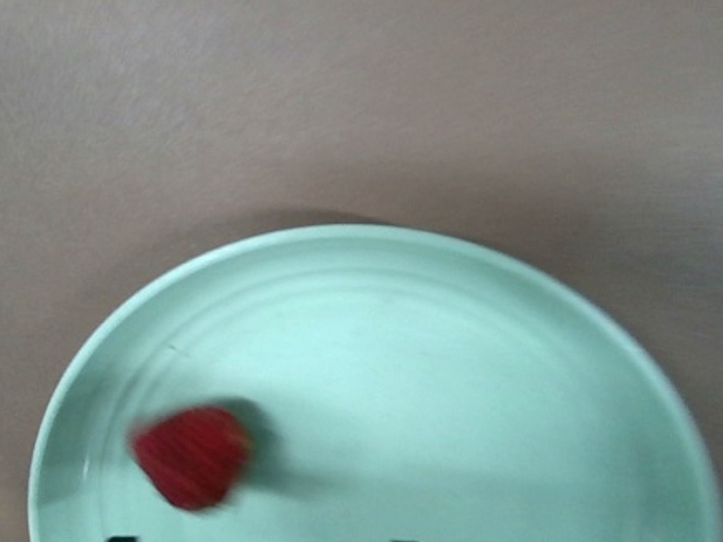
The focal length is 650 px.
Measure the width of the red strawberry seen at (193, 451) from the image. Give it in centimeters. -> 3.0 cm.
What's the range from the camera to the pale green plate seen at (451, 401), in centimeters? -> 19.0 cm.
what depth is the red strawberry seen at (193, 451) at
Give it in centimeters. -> 17.9 cm.
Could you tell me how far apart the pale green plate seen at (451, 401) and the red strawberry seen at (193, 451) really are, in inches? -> 3.0 in.
